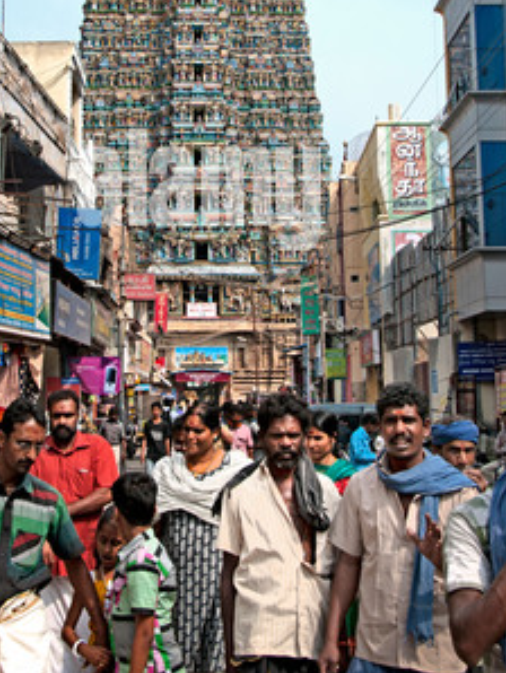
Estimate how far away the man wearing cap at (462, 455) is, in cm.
572.3
